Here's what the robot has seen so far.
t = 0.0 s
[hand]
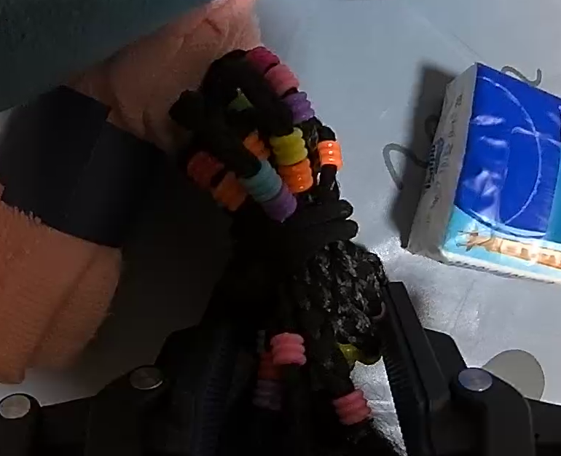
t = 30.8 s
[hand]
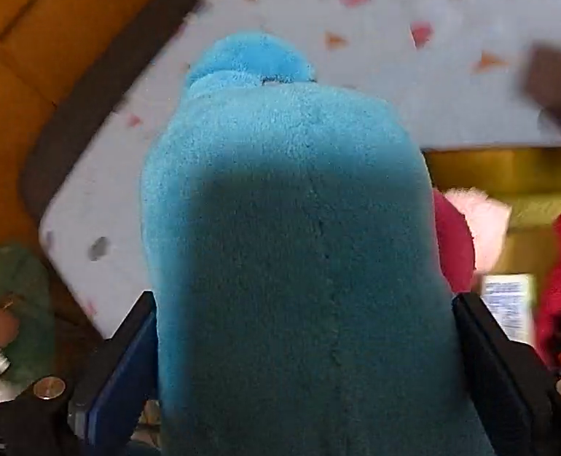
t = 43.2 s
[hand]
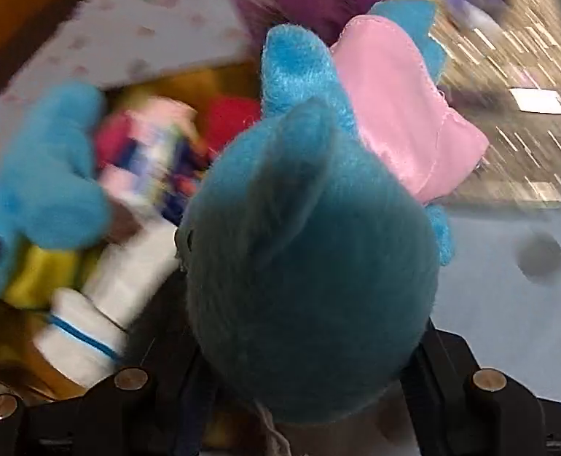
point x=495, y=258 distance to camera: 24 centimeters
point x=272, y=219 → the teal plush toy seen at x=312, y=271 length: 1 centimeter
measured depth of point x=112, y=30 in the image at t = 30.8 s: 83 centimeters
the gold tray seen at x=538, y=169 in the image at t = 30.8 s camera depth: 22 centimeters
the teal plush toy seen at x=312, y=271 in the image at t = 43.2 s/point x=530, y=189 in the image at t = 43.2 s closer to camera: The teal plush toy seen at x=312, y=271 in the image at t = 43.2 s
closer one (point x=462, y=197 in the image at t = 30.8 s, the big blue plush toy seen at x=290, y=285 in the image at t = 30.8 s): The big blue plush toy seen at x=290, y=285 in the image at t = 30.8 s
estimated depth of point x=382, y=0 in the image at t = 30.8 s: 40 centimeters
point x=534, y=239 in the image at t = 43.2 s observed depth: 24 centimeters
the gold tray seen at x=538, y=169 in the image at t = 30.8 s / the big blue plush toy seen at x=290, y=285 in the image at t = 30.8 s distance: 19 centimeters
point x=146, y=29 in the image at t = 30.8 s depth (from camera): 69 centimeters
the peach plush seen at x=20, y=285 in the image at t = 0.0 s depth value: 9 centimeters
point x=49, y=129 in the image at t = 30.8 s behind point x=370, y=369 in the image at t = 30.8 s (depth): 62 centimeters
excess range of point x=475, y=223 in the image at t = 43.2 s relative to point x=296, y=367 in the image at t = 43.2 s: 18 centimeters
